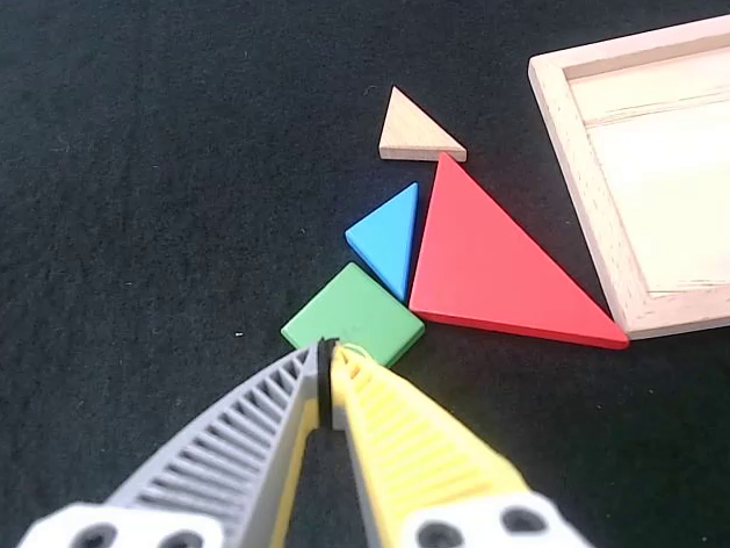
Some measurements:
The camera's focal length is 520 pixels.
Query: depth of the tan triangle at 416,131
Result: Estimated at 7.9 inches.
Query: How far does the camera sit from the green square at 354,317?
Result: Estimated at 6.7 inches.
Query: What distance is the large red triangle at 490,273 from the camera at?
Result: 6.6 inches from the camera.
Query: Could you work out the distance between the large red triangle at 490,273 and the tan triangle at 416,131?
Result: Around 2.6 inches, point to point.
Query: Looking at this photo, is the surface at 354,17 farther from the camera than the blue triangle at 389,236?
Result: Yes.
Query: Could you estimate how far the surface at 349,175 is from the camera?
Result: I'd estimate 8.0 inches.
